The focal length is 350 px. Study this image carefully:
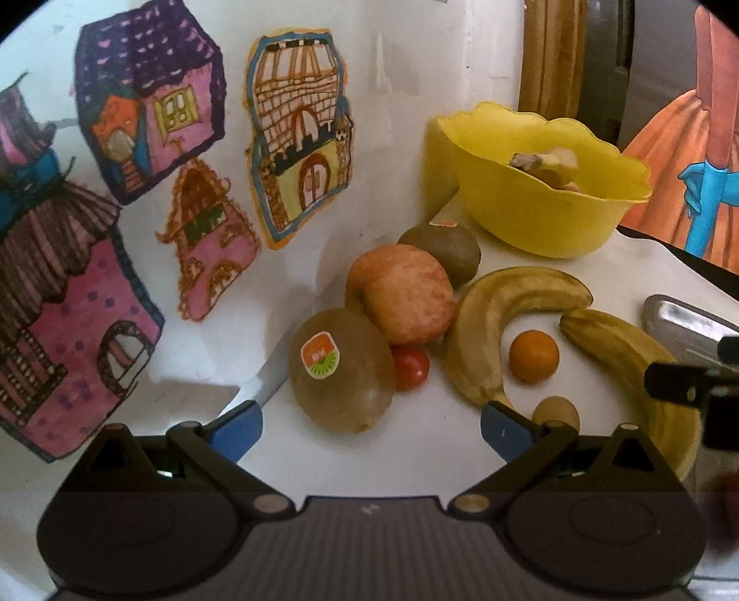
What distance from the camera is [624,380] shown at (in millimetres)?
181

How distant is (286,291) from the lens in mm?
175

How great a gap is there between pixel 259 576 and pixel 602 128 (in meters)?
0.714

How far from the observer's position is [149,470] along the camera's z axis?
6.2 cm

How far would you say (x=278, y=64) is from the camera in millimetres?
115

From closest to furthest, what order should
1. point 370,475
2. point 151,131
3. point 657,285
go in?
1. point 151,131
2. point 370,475
3. point 657,285

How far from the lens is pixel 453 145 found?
255mm

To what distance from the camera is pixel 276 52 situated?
11.1 centimetres

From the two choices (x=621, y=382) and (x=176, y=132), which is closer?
(x=176, y=132)

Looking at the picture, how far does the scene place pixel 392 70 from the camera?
19.4cm

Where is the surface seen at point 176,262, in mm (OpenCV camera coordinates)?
(-70, -21, 108)

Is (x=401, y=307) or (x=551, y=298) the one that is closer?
(x=401, y=307)

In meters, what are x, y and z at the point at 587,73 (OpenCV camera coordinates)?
(0.377, -0.431, 0.388)

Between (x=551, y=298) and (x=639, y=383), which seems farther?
(x=551, y=298)

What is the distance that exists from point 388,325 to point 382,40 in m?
0.186

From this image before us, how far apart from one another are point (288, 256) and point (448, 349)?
4.13 inches

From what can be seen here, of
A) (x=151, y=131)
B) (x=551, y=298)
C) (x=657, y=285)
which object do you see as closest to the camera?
(x=151, y=131)

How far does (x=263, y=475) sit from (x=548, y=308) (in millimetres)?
224

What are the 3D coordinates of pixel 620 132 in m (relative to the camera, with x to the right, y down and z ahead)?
(0.459, -0.346, 0.432)

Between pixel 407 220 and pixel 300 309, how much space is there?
0.159m

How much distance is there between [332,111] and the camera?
0.160 metres

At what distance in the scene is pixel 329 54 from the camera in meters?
0.137

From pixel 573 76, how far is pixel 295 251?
39.0cm
